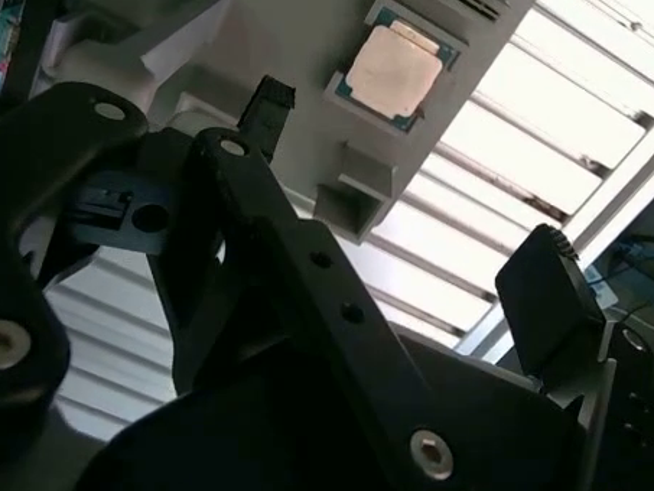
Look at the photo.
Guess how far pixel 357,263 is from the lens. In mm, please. around 397 millimetres
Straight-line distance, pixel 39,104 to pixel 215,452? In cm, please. around 6.4 centimetres
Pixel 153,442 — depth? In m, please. around 0.064 metres
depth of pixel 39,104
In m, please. around 0.095 metres
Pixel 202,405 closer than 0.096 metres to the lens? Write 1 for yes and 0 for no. 1
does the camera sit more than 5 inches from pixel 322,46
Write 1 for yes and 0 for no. 1
